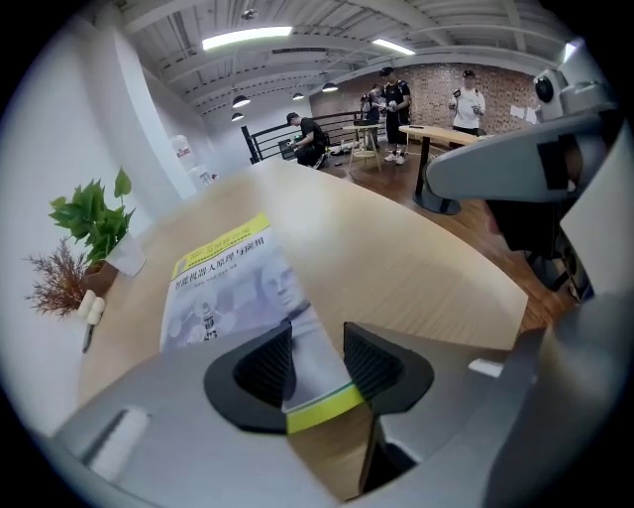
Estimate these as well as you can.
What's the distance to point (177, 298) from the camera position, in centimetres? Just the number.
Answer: 15.2
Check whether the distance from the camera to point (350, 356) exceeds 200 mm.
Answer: No
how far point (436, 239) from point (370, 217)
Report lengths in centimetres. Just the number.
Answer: 9.0
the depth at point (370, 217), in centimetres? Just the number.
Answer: 20.1
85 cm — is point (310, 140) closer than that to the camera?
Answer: No
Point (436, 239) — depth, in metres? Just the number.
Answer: 0.152
